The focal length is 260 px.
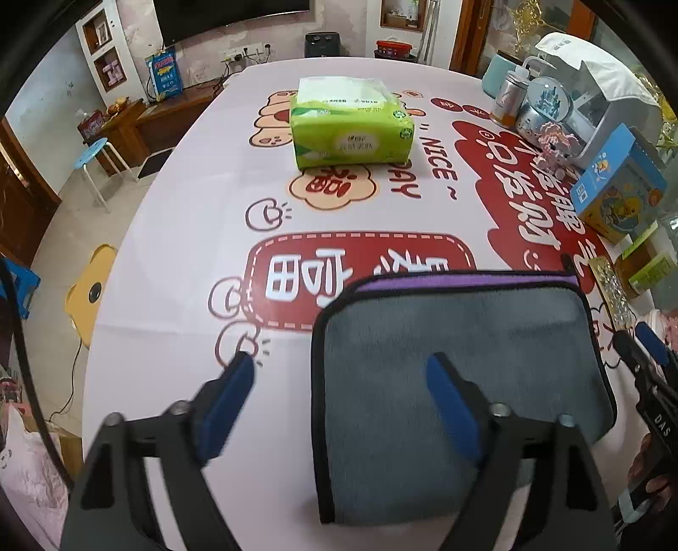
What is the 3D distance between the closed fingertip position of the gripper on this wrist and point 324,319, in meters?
0.062

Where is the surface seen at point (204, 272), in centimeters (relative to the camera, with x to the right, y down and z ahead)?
(-12.6, -1.4, 22.4)

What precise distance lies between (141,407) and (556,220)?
532 mm

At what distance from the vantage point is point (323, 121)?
228 millimetres

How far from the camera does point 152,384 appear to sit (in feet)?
0.580

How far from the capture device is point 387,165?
0.285m

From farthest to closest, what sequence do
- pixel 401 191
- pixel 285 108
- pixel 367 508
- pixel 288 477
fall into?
pixel 285 108 > pixel 401 191 > pixel 288 477 > pixel 367 508

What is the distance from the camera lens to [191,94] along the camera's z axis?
1.288 meters

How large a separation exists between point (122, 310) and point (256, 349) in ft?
0.548

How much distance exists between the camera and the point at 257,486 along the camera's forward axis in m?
0.146

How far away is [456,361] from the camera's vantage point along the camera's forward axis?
7.03 inches

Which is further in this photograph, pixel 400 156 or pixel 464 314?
pixel 400 156

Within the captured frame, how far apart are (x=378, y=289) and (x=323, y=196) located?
0.122 metres

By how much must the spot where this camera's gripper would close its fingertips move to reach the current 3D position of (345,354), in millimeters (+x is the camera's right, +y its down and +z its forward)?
(5, 12, 50)

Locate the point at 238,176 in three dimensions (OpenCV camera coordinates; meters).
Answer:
(-0.121, -0.135, 0.281)

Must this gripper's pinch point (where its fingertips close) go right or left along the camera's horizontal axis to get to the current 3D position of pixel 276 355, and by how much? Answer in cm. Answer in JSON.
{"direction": "left", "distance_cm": 4.7}

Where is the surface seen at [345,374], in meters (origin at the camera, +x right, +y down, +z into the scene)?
(0.005, 0.060, 0.173)

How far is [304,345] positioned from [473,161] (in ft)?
1.066

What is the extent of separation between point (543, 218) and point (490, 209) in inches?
3.70

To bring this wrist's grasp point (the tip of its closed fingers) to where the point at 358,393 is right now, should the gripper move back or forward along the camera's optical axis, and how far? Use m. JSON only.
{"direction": "forward", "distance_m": 0.037}

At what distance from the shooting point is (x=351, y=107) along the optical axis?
0.236 metres

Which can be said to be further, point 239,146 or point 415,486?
point 239,146

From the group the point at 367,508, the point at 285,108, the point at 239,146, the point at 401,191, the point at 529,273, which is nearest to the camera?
the point at 367,508

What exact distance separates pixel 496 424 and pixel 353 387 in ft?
0.384

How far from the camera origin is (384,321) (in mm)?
193

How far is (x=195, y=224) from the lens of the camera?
9.82 inches
